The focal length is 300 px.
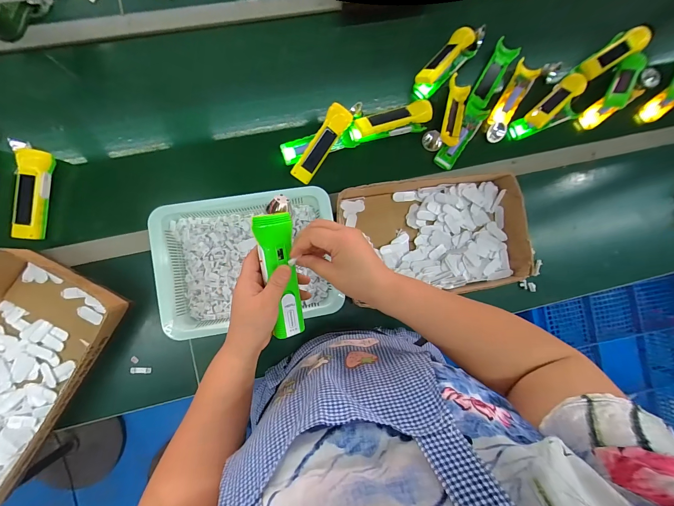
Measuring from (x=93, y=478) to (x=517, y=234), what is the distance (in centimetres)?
176.8

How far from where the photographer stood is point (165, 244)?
0.527m

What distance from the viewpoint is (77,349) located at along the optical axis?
579 mm

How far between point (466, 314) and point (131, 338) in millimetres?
652

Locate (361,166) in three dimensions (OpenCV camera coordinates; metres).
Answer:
(0.054, -0.191, 0.657)

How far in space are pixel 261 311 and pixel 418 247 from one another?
0.398m

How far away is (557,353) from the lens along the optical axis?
333 millimetres

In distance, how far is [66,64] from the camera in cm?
76.1

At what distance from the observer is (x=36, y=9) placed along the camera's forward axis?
60.8 cm

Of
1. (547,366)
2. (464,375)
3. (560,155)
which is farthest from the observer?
(560,155)

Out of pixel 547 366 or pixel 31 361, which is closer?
pixel 547 366

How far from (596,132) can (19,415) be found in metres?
1.435

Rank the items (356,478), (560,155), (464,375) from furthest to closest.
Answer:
(560,155) → (464,375) → (356,478)

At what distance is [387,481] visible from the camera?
226mm

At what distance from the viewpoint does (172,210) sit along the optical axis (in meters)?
0.532

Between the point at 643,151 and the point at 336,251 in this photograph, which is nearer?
the point at 336,251

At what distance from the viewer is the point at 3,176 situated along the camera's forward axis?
0.612 m

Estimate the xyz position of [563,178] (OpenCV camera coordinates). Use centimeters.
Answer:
(62.7, -20.6, 82.4)

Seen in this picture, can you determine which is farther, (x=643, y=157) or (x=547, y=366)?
(x=643, y=157)

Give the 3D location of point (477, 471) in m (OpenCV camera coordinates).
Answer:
(0.098, 0.153, 0.208)

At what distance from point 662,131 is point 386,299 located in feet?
3.161

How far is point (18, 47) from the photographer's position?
0.622 metres

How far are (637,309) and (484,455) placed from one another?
56.07 inches
